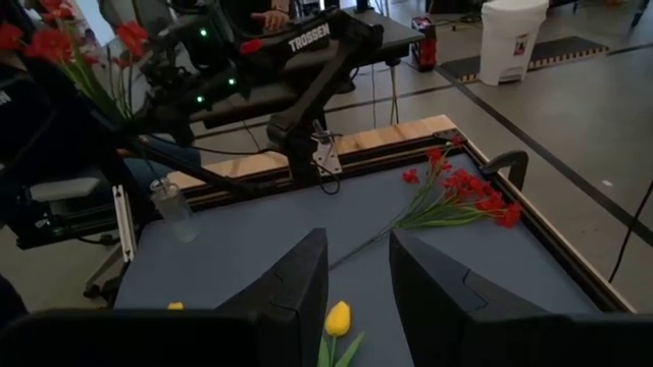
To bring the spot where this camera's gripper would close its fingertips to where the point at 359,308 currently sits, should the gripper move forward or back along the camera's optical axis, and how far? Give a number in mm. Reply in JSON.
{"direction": "forward", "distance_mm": 388}

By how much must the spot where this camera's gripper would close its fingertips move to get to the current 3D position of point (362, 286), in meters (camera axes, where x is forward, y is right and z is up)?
(0.415, 0.042, -0.142)

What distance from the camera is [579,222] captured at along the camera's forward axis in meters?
1.63

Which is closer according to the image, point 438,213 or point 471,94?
point 438,213

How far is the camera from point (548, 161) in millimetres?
2008

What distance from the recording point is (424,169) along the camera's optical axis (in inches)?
28.46

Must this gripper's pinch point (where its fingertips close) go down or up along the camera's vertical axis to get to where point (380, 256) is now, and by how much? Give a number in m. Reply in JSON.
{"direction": "down", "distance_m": 0.102}

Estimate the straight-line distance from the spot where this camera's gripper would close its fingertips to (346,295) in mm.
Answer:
436

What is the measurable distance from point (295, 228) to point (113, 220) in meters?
0.42

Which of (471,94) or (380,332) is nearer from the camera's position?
(380,332)

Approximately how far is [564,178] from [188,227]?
2033 millimetres

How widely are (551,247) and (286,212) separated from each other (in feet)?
1.55

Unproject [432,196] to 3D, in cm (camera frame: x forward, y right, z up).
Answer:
(64.7, 20.0, -2.1)

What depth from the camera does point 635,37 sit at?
315.8 centimetres

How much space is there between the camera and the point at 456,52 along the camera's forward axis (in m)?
3.54

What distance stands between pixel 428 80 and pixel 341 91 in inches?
32.54

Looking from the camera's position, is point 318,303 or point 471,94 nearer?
point 318,303

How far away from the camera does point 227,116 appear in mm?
997

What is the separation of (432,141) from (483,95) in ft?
7.57

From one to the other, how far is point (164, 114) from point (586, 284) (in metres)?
0.65

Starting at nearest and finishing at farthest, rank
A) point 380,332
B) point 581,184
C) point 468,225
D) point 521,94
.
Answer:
point 380,332 < point 468,225 < point 581,184 < point 521,94

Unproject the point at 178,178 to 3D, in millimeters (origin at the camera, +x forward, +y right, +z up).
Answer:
(793, -363, 16)

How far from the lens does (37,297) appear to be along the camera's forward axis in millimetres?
1636

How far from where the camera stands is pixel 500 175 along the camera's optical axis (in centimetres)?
65.0

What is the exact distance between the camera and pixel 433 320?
7.0cm

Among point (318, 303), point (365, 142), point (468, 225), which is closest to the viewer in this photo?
point (318, 303)

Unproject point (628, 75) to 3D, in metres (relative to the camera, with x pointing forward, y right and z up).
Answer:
(2.637, 2.396, 0.880)
